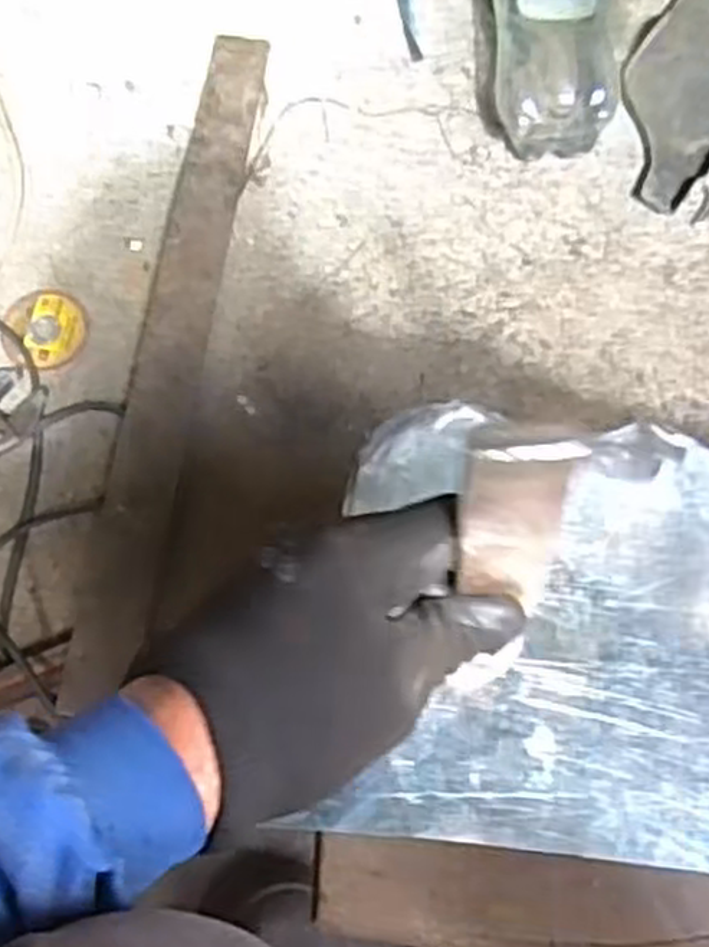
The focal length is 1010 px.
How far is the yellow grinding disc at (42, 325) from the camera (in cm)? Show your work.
Opposite edges: (31, 292), (72, 361)
Actual span ≈ 6.4 cm
Span in the image = √((72 − 31)² + (361 − 292)²) = 80 px
Distance = focal length × actual span ÷ span in the image = 1010 × 6.4 ÷ 80 = 80.8 cm
